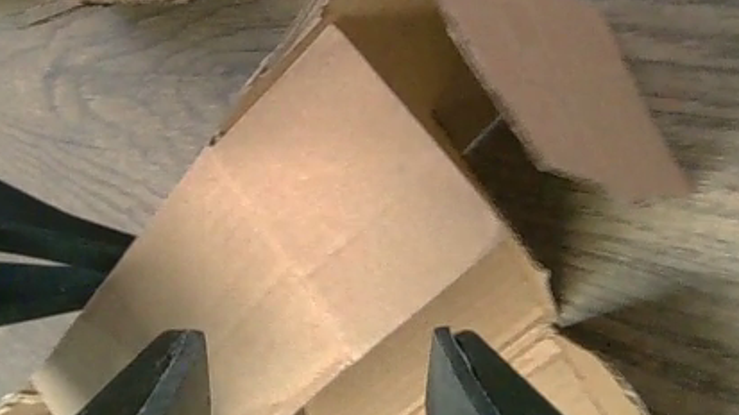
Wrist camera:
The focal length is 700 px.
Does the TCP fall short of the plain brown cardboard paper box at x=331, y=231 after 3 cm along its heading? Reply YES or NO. YES
